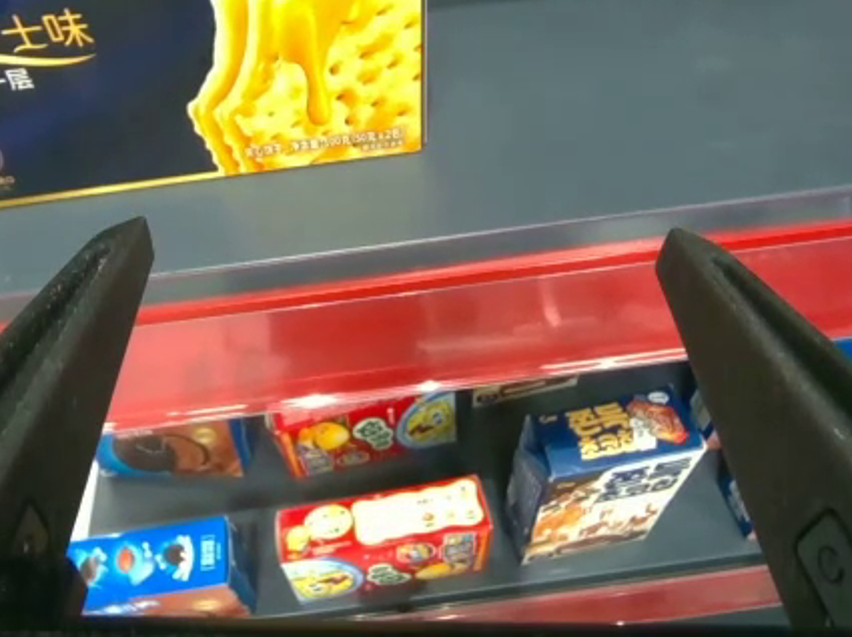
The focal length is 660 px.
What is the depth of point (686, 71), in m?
0.242
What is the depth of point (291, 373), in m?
0.213
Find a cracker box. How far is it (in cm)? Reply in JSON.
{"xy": [367, 543], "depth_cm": 44.4}
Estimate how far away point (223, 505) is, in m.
0.537
